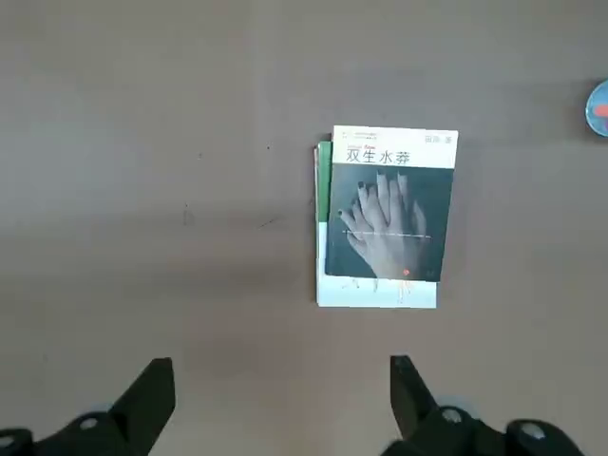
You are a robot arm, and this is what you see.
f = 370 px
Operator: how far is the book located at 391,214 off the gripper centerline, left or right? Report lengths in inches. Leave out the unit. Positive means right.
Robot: 5.0
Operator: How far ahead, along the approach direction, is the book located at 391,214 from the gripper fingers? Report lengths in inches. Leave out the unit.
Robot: 14.3
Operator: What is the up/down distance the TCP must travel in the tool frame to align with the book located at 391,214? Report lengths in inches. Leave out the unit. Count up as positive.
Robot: 1.4
